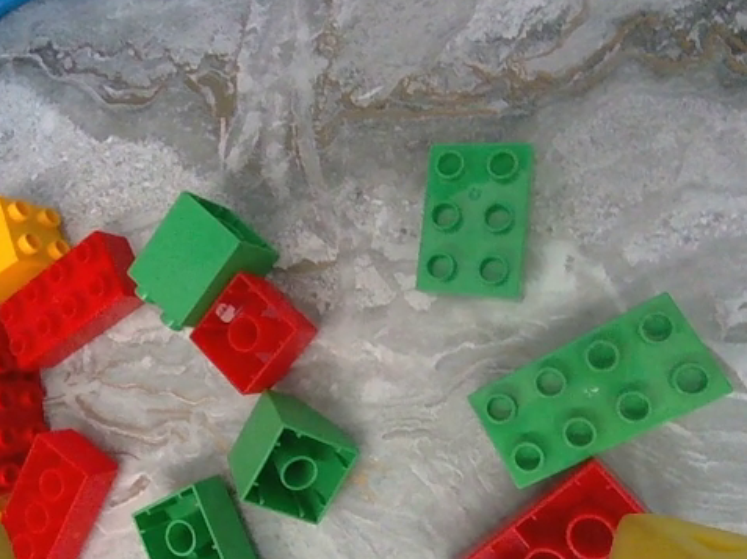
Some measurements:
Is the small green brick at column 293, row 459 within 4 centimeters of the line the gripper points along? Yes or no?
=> no
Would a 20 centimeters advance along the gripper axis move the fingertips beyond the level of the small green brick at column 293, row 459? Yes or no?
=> yes
